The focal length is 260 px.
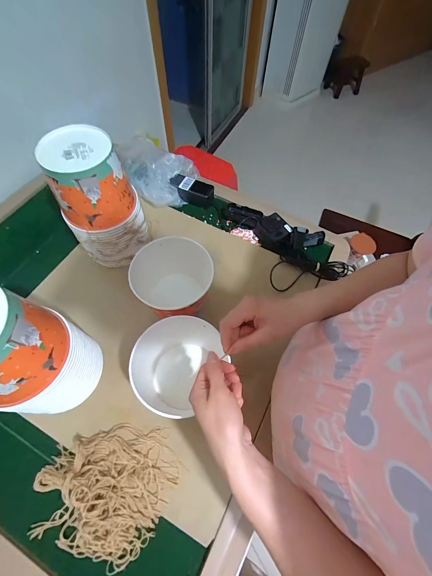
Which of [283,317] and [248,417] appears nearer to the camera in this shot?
[283,317]

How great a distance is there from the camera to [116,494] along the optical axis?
424 millimetres

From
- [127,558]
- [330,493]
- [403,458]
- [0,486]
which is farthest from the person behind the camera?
[0,486]

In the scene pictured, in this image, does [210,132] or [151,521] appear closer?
[151,521]

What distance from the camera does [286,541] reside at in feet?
0.782

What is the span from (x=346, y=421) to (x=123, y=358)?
0.462m

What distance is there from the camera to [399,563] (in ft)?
0.578

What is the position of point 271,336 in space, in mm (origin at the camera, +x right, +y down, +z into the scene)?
(72, 63, 340)

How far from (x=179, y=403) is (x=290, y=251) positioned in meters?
0.449

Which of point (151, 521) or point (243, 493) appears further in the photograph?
point (151, 521)

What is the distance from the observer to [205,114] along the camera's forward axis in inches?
94.32

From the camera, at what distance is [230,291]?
67.9cm

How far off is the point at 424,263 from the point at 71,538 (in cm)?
65.3

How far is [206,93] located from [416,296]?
2.611 meters

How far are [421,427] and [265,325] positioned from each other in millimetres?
178

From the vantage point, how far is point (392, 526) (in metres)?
0.182

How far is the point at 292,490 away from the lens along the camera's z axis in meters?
0.272

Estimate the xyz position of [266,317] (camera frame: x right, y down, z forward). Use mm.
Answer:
(64, 37, 333)

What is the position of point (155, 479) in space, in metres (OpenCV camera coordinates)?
(-0.107, 0.338, 0.462)

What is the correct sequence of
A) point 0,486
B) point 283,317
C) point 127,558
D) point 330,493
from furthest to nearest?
1. point 0,486
2. point 127,558
3. point 283,317
4. point 330,493

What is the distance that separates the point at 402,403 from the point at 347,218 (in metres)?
1.125

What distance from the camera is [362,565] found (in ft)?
0.778

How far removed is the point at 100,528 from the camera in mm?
413
